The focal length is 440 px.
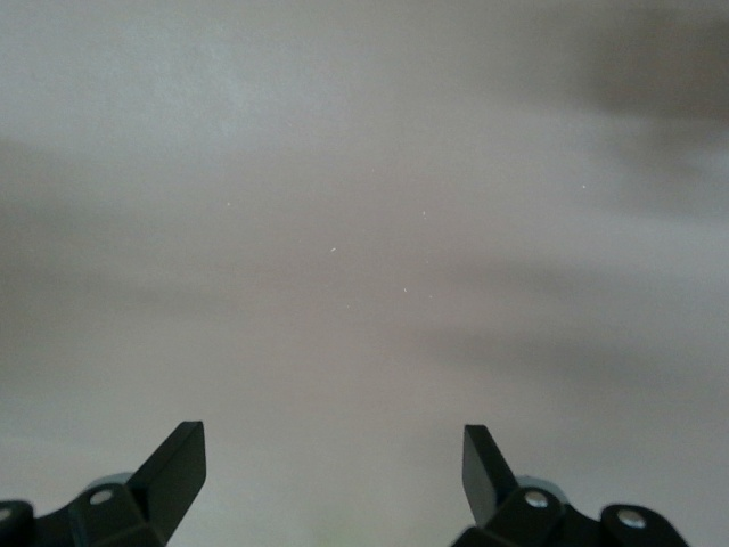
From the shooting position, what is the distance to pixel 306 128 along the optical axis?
0.48 metres

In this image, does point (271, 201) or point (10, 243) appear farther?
point (10, 243)

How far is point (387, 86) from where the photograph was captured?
460 millimetres

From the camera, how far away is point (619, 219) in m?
0.48

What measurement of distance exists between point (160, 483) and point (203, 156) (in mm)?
438

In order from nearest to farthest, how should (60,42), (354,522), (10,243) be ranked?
(60,42)
(10,243)
(354,522)

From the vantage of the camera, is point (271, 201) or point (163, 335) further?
point (163, 335)

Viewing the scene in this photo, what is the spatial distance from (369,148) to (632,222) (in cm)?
29.8

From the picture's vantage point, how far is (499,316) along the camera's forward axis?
0.52 meters

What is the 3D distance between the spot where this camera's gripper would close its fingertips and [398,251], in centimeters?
35.4

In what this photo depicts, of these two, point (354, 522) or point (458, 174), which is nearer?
point (458, 174)

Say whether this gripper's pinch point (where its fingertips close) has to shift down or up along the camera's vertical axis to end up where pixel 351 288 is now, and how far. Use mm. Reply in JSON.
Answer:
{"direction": "up", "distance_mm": 44}

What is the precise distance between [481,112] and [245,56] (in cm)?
25.5

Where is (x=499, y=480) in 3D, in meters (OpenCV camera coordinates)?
(0.034, 0.053, 0.114)

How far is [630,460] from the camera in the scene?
0.55 meters

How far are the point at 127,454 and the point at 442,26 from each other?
2.171 feet

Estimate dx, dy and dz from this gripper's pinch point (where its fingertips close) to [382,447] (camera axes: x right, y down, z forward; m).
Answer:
(0.030, 0.164, 0.407)

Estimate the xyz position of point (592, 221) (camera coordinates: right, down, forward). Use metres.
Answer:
(0.247, -0.059, 0.481)

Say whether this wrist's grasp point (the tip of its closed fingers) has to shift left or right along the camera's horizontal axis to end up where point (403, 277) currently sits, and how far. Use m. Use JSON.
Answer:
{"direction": "right", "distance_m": 0.053}

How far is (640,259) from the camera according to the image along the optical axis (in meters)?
0.49

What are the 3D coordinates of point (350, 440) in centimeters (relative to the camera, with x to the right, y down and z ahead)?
(-2.2, 21.5, 57.2)

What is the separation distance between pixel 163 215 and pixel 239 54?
20.0 cm

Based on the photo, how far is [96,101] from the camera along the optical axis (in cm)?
48.3

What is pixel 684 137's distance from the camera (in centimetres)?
45.3

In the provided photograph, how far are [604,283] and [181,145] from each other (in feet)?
1.64

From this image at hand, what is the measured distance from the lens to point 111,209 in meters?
0.51

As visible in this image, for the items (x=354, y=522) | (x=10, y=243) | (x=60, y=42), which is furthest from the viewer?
(x=354, y=522)
